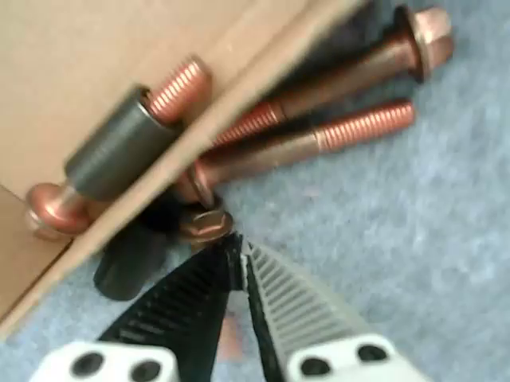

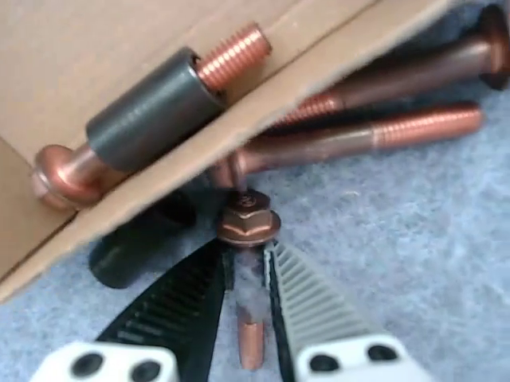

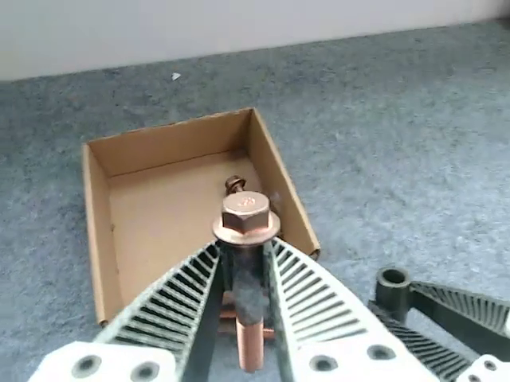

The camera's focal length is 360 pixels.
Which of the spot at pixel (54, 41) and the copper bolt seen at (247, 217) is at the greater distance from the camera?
the spot at pixel (54, 41)
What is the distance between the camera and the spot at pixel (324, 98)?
41.7cm
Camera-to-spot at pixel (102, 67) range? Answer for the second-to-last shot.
10.5cm
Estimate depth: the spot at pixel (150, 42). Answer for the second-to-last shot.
10.1cm
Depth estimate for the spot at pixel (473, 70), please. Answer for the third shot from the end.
10.8cm
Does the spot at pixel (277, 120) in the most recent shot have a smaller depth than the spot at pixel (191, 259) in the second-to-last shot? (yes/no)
no
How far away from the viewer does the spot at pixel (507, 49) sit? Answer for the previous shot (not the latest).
9.3cm
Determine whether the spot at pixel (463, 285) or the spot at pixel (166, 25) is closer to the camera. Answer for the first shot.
the spot at pixel (166, 25)
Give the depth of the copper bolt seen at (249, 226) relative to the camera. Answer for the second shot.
10.9cm
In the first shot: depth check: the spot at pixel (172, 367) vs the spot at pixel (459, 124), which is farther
the spot at pixel (459, 124)
